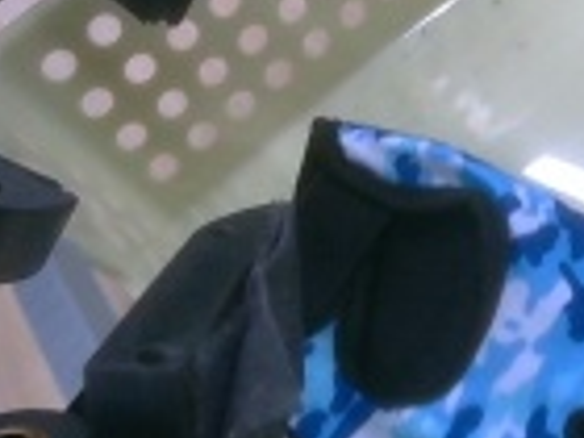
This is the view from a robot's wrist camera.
- Does the camera see the point at (118,402) at a greater distance than the point at (469,385)?
= No.
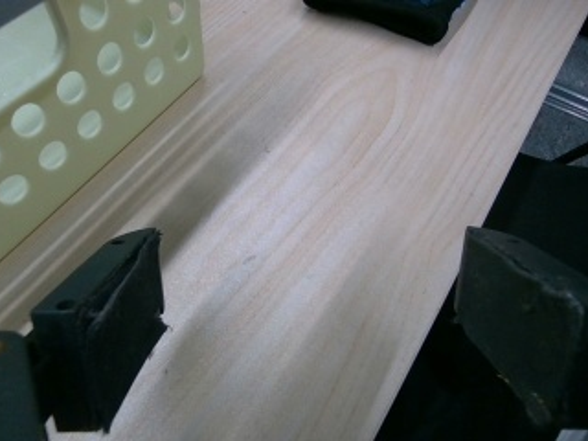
- Does the camera see the point at (570,125) at a greater distance than the point at (136,144)?
= Yes.
